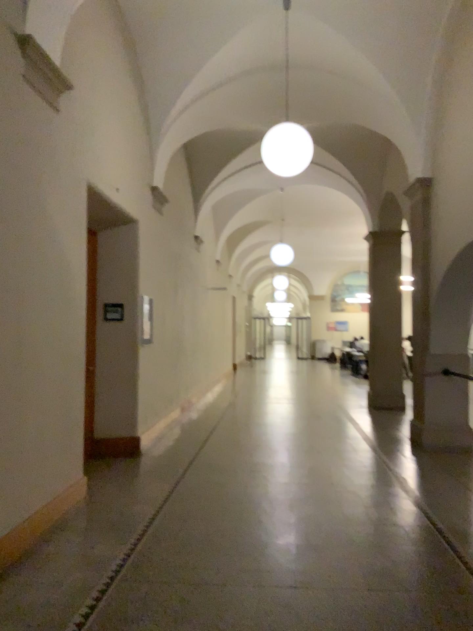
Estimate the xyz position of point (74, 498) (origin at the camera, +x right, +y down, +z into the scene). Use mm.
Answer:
(-1245, 1458, 4074)

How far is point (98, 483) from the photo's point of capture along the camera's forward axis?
4703 millimetres

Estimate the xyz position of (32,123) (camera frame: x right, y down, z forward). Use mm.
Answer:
(-1345, -1225, 3496)

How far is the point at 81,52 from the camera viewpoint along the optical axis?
14.9ft

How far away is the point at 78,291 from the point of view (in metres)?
4.43

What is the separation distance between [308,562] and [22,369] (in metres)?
2.14

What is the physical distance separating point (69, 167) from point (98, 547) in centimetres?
276

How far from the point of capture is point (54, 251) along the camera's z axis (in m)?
3.87

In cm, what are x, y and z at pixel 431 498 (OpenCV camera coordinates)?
(161, 156, 435)

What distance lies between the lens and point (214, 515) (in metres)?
3.92

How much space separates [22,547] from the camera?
10.4ft

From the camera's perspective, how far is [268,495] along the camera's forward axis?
14.4 ft

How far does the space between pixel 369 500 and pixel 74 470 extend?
2381 mm

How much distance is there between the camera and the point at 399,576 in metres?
2.99

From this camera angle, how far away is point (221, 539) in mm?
3494

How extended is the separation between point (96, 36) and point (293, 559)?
186 inches
